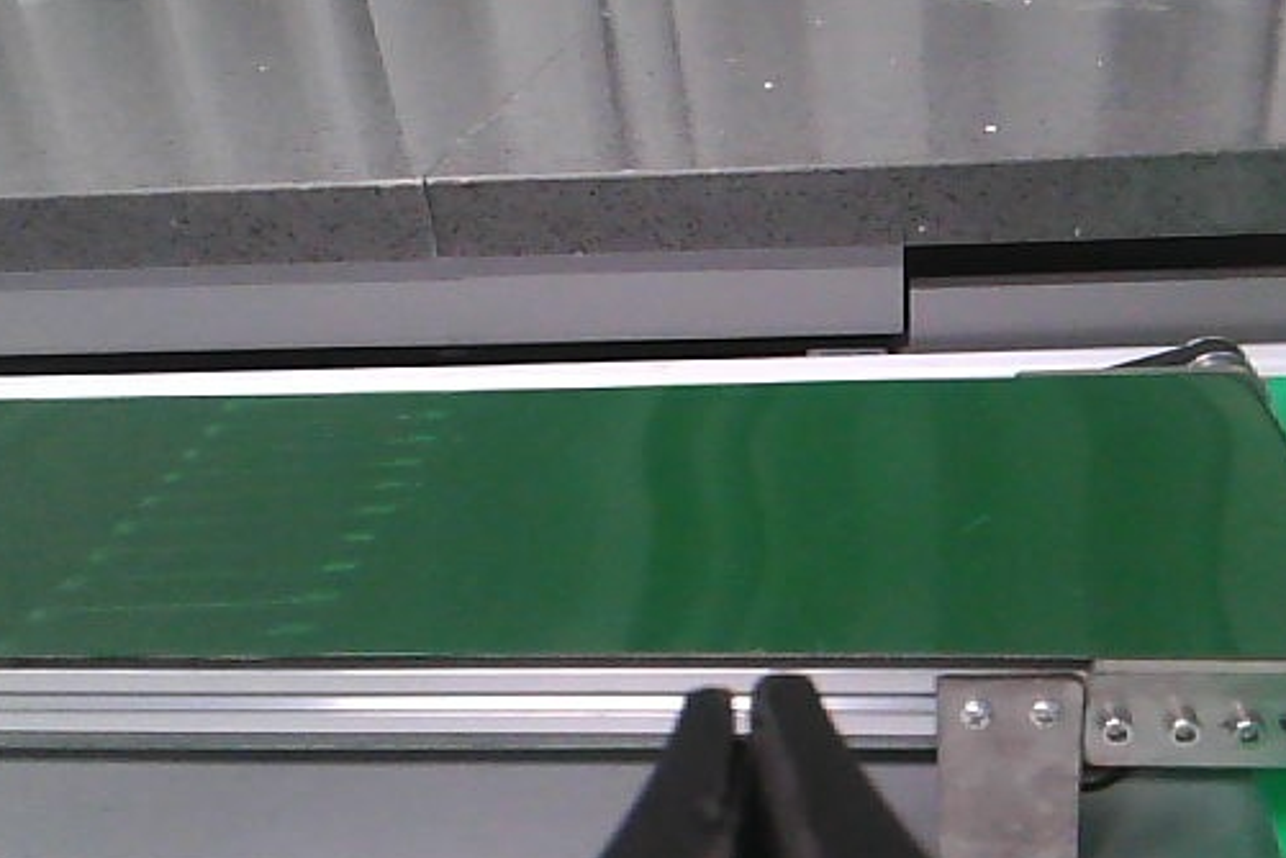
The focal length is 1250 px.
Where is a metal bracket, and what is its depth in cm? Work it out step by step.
Location: (1010, 730)
Opposite edges: (940, 784), (1079, 784)
Size in the image = 1079 - 940 = 139 px
Physical size ~ 3.3 cm
Depth = focal length * physical size / size in the image = 1250 * 3.3 / 139 = 29.7 cm
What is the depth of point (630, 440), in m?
0.407
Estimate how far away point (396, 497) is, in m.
0.388
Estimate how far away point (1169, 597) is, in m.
0.313
